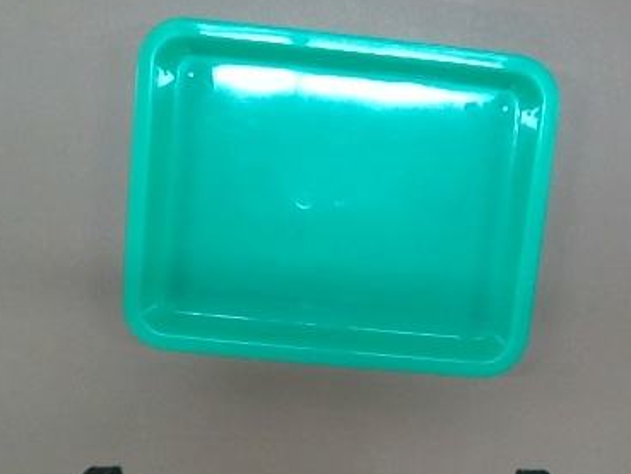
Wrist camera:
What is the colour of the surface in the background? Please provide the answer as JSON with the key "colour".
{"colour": "grey"}
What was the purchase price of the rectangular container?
The photograph cannot show its price.
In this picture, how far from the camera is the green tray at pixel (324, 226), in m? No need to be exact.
0.56
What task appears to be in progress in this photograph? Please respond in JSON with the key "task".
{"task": "unclear; the gripper is positioned over an empty tray, possibly to place something in it or to pick it up"}
